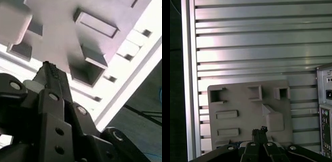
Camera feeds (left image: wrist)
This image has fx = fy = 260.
estimated 3D distance, pixel x=148, y=113 to pixel x=123, y=34 - 105.0 cm.
farther item, pixel x=148, y=113 vs pixel x=55, y=118 - Pixel x=148, y=113.
range to pixel x=69, y=54 - 36.4 cm.
far object pixel x=144, y=122 vs pixel x=39, y=46 - Pixel x=144, y=122.
pixel x=123, y=34 depth - 36.0 cm.
depth at pixel x=107, y=31 - 34.5 cm.
